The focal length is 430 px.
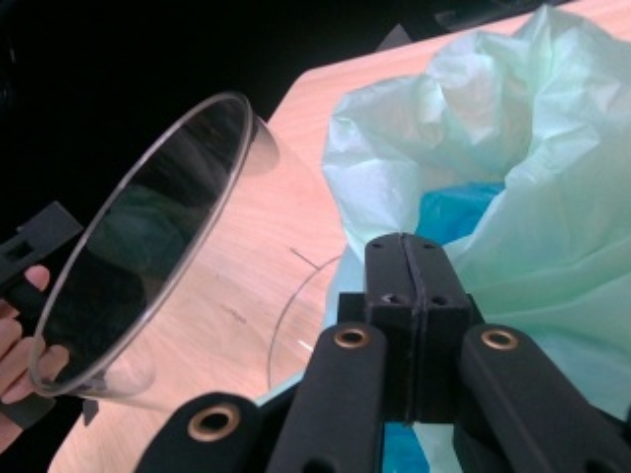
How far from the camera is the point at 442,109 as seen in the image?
153 mm

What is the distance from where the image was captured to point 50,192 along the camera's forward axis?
98.1 cm

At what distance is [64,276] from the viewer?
0.871ft

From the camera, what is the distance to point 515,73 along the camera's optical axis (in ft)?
0.480

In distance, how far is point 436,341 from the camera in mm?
76

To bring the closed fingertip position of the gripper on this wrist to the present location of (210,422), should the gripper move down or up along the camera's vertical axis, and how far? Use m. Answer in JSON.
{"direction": "down", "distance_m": 0.018}

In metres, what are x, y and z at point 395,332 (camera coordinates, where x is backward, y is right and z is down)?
(-0.078, 0.015, 0.018)

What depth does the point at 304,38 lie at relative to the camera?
4.147ft

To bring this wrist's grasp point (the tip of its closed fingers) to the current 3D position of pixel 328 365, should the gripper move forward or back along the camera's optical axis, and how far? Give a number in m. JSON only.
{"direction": "back", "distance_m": 0.047}

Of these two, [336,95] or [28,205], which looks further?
[28,205]

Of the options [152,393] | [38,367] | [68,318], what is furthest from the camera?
[68,318]

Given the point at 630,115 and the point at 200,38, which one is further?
the point at 200,38

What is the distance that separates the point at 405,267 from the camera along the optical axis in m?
0.093

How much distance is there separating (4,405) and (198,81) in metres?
0.952

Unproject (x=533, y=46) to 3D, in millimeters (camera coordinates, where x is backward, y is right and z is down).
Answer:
(-139, 75, -65)

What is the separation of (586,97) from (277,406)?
112mm

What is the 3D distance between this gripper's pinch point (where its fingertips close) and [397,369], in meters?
0.037

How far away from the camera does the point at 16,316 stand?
1.006 ft

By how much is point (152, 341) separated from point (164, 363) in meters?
0.012

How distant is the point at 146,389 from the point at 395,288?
13.0 cm

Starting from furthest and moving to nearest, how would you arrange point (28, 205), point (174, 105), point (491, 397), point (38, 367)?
point (174, 105) → point (28, 205) → point (38, 367) → point (491, 397)

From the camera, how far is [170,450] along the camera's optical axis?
0.174 feet

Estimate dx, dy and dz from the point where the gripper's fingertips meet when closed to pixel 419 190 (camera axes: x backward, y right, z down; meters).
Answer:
(-0.036, 0.017, -0.023)

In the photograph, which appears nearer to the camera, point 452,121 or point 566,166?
point 566,166

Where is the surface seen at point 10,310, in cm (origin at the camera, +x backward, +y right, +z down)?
(-30.5, -20.2, 4.9)

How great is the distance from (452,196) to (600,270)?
0.172ft

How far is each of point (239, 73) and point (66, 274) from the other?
1010 mm
